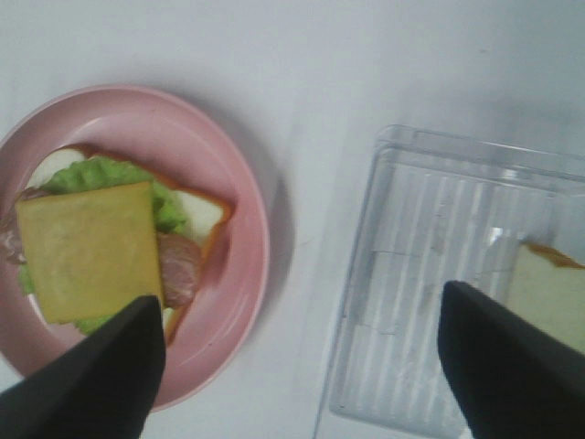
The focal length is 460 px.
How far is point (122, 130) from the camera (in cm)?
31.3
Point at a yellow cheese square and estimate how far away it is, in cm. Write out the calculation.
Location: (90, 247)
Opposite edges: (28, 263), (156, 244)
Apparent size = sqrt((156 - 28)^2 + (263 - 244)^2) = 129 px
True size ≈ 8.7 cm
Distance = focal length * true size / apparent size = 460 * 8.7 / 129 = 31.0 cm
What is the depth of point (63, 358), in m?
0.087
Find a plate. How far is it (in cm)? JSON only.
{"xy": [143, 123], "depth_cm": 31.0}
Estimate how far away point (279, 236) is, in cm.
31.2
